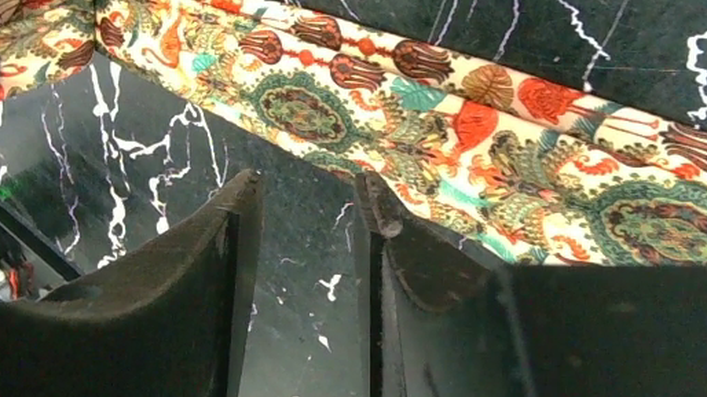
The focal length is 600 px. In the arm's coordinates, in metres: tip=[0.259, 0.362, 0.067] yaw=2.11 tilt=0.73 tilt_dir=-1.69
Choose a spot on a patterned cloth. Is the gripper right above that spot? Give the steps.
Patterned cloth: at (583, 183)
Where the gripper would land: (379, 127)
Gap right in the picture ≈ 0.058 m
Gap up in the picture ≈ -0.002 m
Picture right, in the arm's axes = (cos(yaw), sin(yaw)) = (cos(2.11), sin(2.11)) = (-0.513, 0.858)
Picture up, in the arm's axes = (-sin(yaw), cos(yaw)) = (-0.858, -0.513)
Move = gap right · picture right + gap up · picture up = 0.058 · (-0.513, 0.858) + (-0.002) · (-0.858, -0.513) = (-0.028, 0.051) m
New position = tip + move = (0.259, 0.362) + (-0.028, 0.051) = (0.231, 0.413) m
Length of the move = √((-0.028)² + 0.051²) = 0.058 m
Lined up (within 0.02 m)? 0.058 ≥ 0.02, so no
